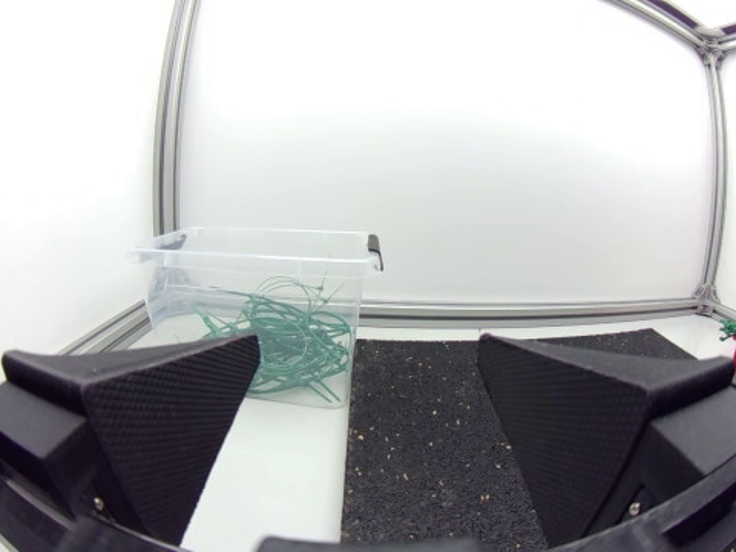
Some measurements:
- What's the straight distance from the point at [128, 243] over to the point at [304, 149]?
(1) 35 centimetres
(2) 67 centimetres
- 1
- What's the straight distance from the point at [571, 252] over to the point at [370, 393]?
(1) 75 centimetres
(2) 51 centimetres
- 2
- What's the straight distance from the point at [255, 494] over to the point at [512, 212]?
(1) 95 centimetres
(2) 60 centimetres
- 2
- Which is farther away in this picture, the point at [512, 212] or the point at [128, 243]?
(1) the point at [128, 243]
(2) the point at [512, 212]
- 2
- By what amount is the point at [571, 252] deeper than the point at [370, 393]?
(1) 16 centimetres
(2) 24 centimetres
- 2
- Is the separation between the point at [255, 494] and the camera under 60 centimetres?
(1) Yes
(2) No
- 1
- what depth is the point at [304, 149] at
(1) 26 centimetres
(2) 57 centimetres
(3) 12 centimetres
(4) 124 centimetres
- 2
